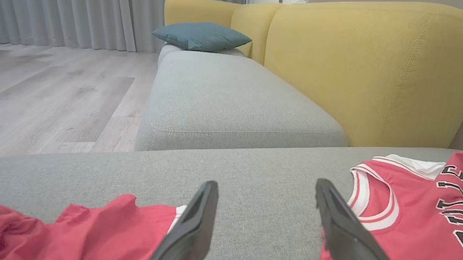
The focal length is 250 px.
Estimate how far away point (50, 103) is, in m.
1.410
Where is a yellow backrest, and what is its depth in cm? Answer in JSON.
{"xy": [385, 60], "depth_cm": 61.9}
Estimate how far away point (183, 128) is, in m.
0.560
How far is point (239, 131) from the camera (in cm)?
59.3
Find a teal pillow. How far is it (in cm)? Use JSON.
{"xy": [205, 36], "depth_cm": 149.0}
